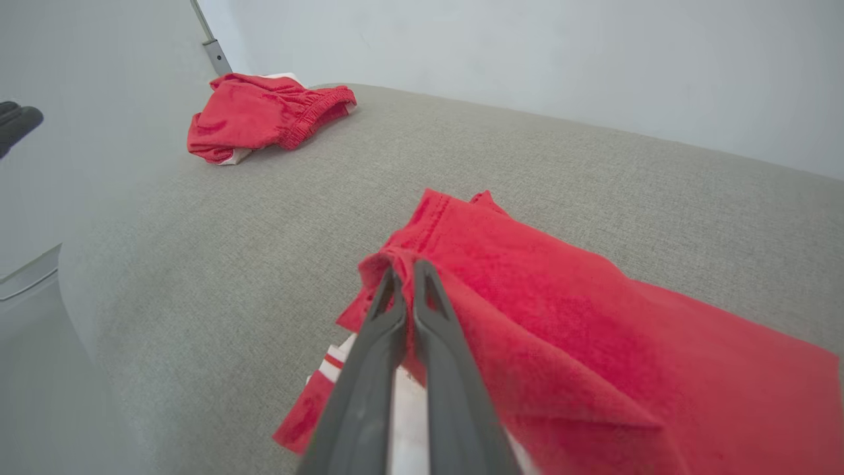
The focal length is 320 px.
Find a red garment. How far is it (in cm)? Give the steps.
Location: (262, 111)
Edge pixels: (191, 125), (353, 93)
Size in the image = √((353 - 191)² + (125 - 93)²) = 165 px
Physical size ≈ 19.7 cm
Distance from the camera = focal length × physical size / size in the image = 320 × 19.7 / 165 = 38.2 cm
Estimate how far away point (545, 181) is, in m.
0.267
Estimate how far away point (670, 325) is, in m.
0.160
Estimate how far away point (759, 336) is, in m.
0.155
